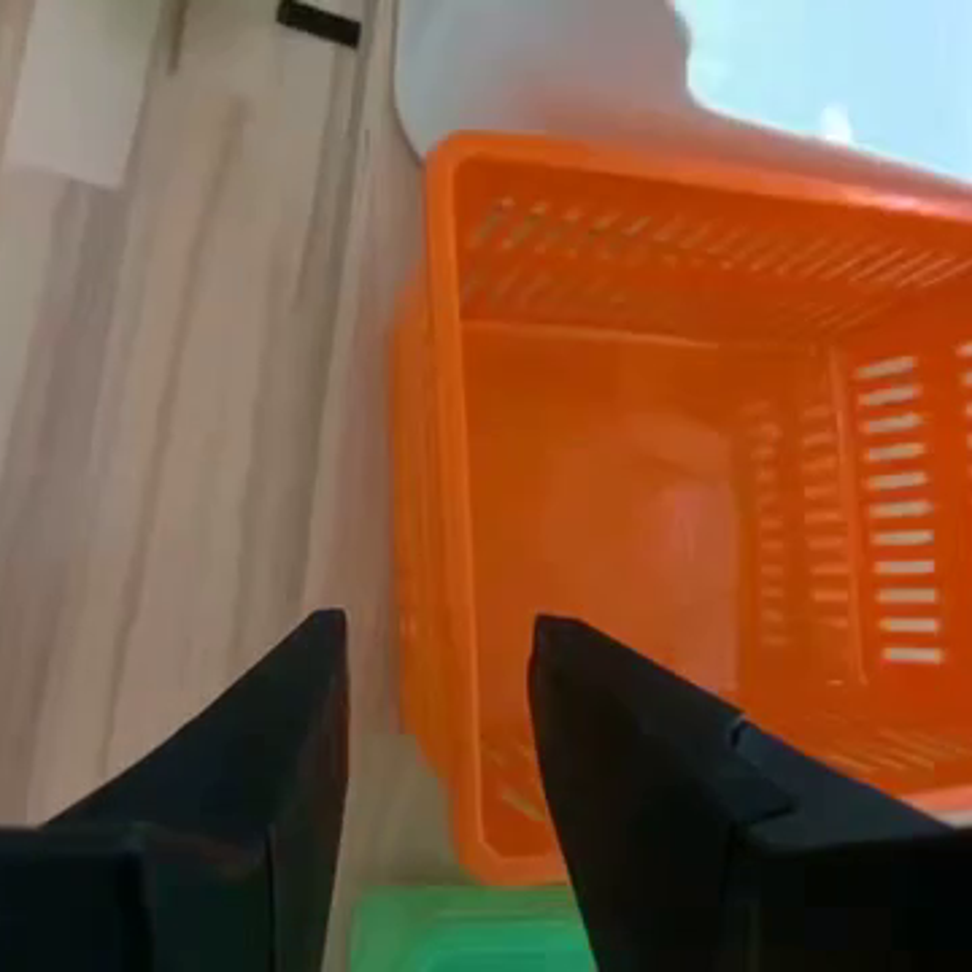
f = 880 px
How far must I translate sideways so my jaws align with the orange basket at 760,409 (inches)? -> 6.3in to the right
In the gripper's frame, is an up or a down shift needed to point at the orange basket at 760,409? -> down
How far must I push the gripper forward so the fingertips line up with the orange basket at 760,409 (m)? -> 0.272m
